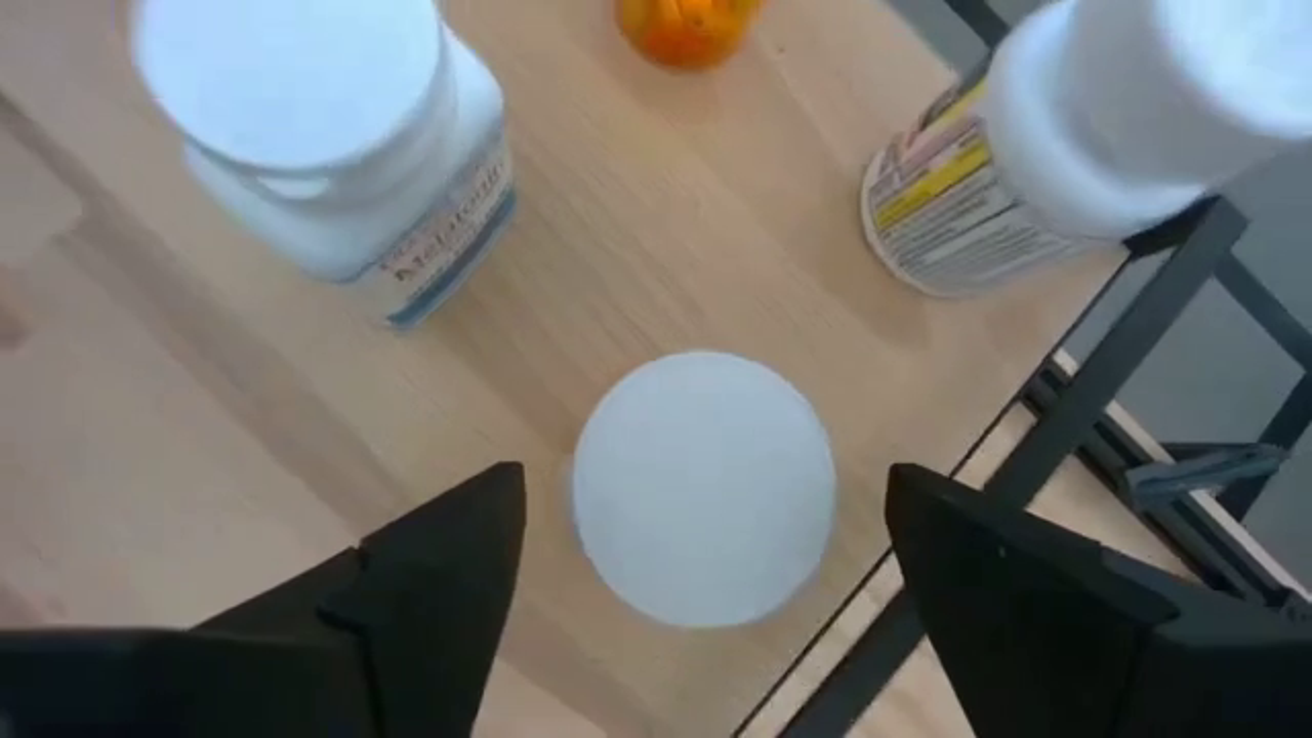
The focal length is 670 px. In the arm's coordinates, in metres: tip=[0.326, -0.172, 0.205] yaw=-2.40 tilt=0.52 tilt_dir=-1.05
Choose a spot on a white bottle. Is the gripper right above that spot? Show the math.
White bottle: at (329, 124)
Where the gripper would land: (717, 488)
Gap right in the picture: about -0.057 m
Gap up in the picture: about 0.048 m
Picture right, in the arm's axes = (cos(yaw), sin(yaw)) = (cos(-2.40), sin(-2.40)) = (-0.737, -0.675)
Picture up, in the arm's axes = (-sin(yaw), cos(yaw)) = (0.675, -0.737)
Move = gap right * picture right + gap up * picture up = -0.057 * (-0.737, -0.675) + 0.048 * (0.675, -0.737) = (0.074, 0.003) m
Target = tip + move = (0.326, -0.172) + (0.074, 0.003) = (0.400, -0.169) m
Length of the move = sqrt(0.074^2 + 0.003^2) = 0.074 m
Lined up (within 0.02 m)? 0.074 >= 0.02, so no
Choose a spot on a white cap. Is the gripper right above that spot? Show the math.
White cap: at (704, 441)
Where the gripper would land: (717, 488)
Gap right in the picture: about -0.002 m
Gap up in the picture: about 0.008 m
Picture right, in the arm's axes = (cos(yaw), sin(yaw)) = (cos(-2.40), sin(-2.40)) = (-0.737, -0.675)
Picture up, in the arm's axes = (-sin(yaw), cos(yaw)) = (0.675, -0.737)
Move = gap right * picture right + gap up * picture up = -0.002 * (-0.737, -0.675) + 0.008 * (0.675, -0.737) = (0.007, -0.005) m
Target = tip + move = (0.326, -0.172) + (0.007, -0.005) = (0.333, -0.177) m
Length of the move = sqrt(0.007^2 + (-0.005)^2) = 0.009 m
Lined up (within 0.02 m)? 0.009 < 0.02, so yes
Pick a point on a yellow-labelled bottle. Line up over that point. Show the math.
Yellow-labelled bottle: at (1036, 154)
Where the gripper would land: (717, 488)
Gap right in the picture: about 0.064 m
Gap up in the picture: about 0.063 m
Picture right, in the arm's axes = (cos(yaw), sin(yaw)) = (cos(-2.40), sin(-2.40)) = (-0.737, -0.675)
Picture up, in the arm's axes = (-sin(yaw), cos(yaw)) = (0.675, -0.737)
Move = gap right * picture right + gap up * picture up = 0.064 * (-0.737, -0.675) + 0.063 * (0.675, -0.737) = (-0.005, -0.090) m
Target = tip + move = (0.326, -0.172) + (-0.005, -0.090) = (0.321, -0.262) m
Length of the move = sqrt((-0.005)^2 + (-0.090)^2) = 0.090 m
Lined up before the move (within 0.02 m)? 0.090 >= 0.02, so no
